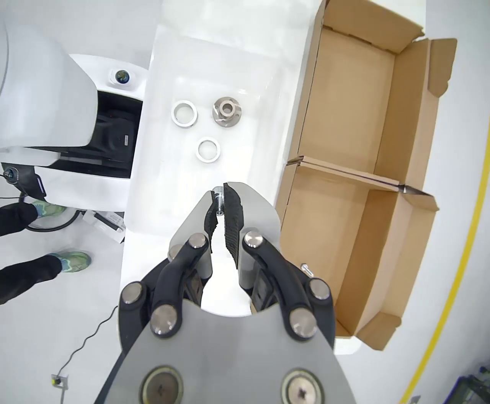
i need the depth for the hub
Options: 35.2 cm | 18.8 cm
35.2 cm
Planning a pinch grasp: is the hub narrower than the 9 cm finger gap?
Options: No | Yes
Yes
